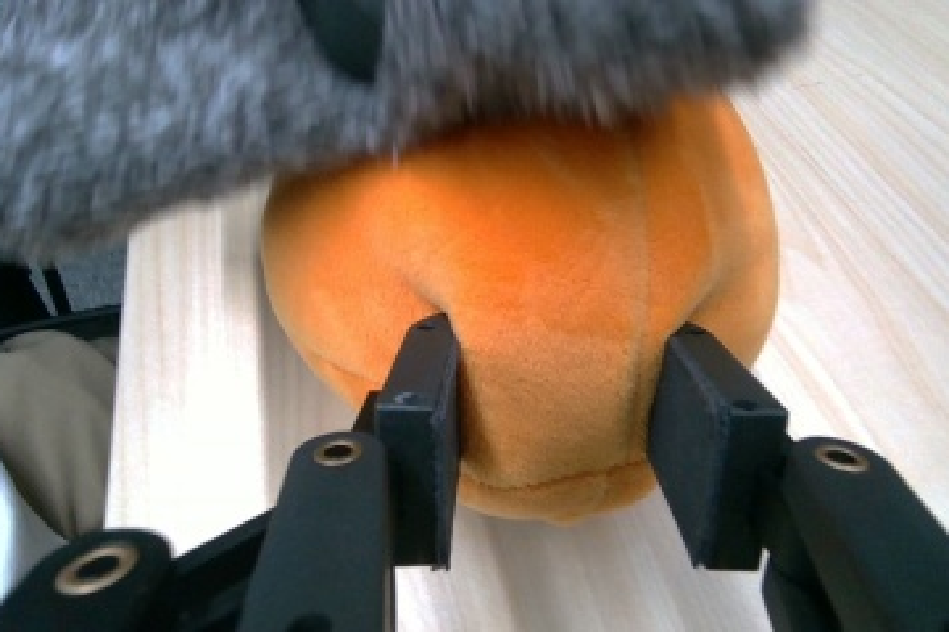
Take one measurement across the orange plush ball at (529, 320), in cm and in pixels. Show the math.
Actual size ≈ 6.6 cm
Opposite edges: (502, 125), (557, 522)
Apparent size = √((557 - 502)² + (522 - 125)²) = 401 px
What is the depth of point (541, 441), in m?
0.09
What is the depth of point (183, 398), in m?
0.18
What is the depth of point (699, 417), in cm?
7.5
